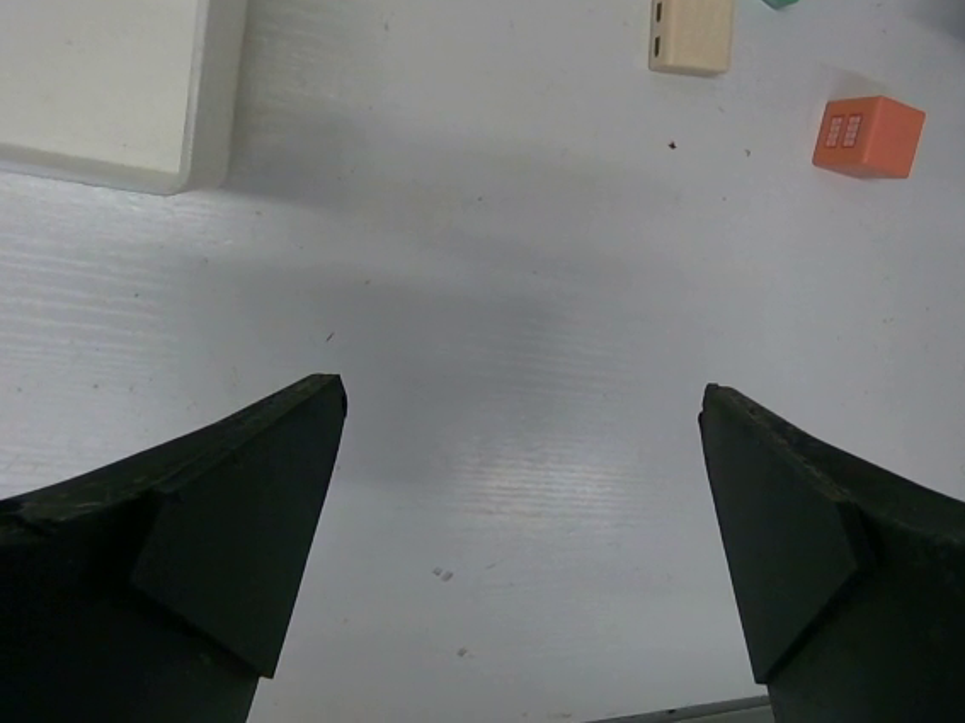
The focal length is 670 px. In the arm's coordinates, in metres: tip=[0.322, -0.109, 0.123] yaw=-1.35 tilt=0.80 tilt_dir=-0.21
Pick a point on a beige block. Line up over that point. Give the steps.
Beige block: pixel (691, 29)
Where the gripper would land: (412, 318)
Gap right in the image ≈ 0.106 m
Gap up in the image ≈ 0.108 m
Image right, in the arm's axes = (cos(yaw), sin(yaw)) = (cos(-1.35), sin(-1.35)) = (0.219, -0.976)
Image up, in the arm's axes = (-sin(yaw), cos(yaw)) = (0.976, 0.219)
Move = gap right * image right + gap up * image up = 0.106 * (0.219, -0.976) + 0.108 * (0.976, 0.219) = (0.129, -0.080) m
Goal = tip + move = (0.322, -0.109) + (0.129, -0.080) = (0.451, -0.189) m
Length of the move = sqrt(0.129^2 + (-0.080)^2) = 0.152 m
Lined up before moving (within 0.02 m)? 0.152 >= 0.02, so no
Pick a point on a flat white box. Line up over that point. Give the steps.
Flat white box: pixel (102, 43)
Where the gripper would land: (412, 318)
Gap right in the image ≈ -0.091 m
Gap up in the image ≈ 0.089 m
Image right, in the arm's axes = (cos(yaw), sin(yaw)) = (cos(-1.35), sin(-1.35)) = (0.219, -0.976)
Image up, in the arm's axes = (-sin(yaw), cos(yaw)) = (0.976, 0.219)
Move = gap right * image right + gap up * image up = -0.091 * (0.219, -0.976) + 0.089 * (0.976, 0.219) = (0.067, 0.108) m
Goal = tip + move = (0.322, -0.109) + (0.067, 0.108) = (0.389, -0.001) m
Length of the move = sqrt(0.067^2 + 0.108^2) = 0.127 m
Lined up before moving (within 0.02 m)? 0.127 >= 0.02, so no
